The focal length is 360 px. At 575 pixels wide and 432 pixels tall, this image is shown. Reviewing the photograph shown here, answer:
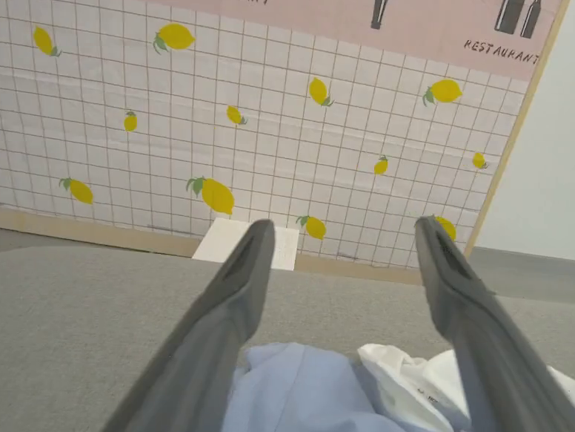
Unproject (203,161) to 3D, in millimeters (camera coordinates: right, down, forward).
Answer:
(-201, -133, 896)

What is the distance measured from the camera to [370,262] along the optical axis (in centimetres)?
99.2

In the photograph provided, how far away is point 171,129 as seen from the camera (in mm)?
864

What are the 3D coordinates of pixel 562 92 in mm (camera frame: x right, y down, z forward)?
(766, -347, 906)

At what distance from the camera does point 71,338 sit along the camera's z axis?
0.325 meters

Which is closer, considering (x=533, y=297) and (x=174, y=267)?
(x=174, y=267)

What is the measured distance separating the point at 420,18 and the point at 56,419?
82.9 centimetres

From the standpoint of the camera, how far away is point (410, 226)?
93.0cm

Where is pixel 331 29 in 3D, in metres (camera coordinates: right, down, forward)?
(0.091, -0.391, 0.734)

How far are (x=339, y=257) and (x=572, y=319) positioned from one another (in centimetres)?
61.3

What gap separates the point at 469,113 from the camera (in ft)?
2.571

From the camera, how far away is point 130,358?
0.308 m

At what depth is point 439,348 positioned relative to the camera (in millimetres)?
347

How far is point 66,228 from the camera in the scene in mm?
1021

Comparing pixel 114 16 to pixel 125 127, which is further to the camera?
pixel 125 127

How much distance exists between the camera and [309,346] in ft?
1.096

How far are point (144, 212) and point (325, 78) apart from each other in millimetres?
571

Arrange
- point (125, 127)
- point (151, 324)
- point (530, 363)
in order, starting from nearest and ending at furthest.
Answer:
point (530, 363) → point (151, 324) → point (125, 127)

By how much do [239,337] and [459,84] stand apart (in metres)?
0.844

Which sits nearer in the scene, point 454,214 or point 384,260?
point 454,214

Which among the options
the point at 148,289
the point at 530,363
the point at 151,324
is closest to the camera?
the point at 530,363

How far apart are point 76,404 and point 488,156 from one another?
88.9 cm

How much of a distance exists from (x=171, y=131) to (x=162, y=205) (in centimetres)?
19.9
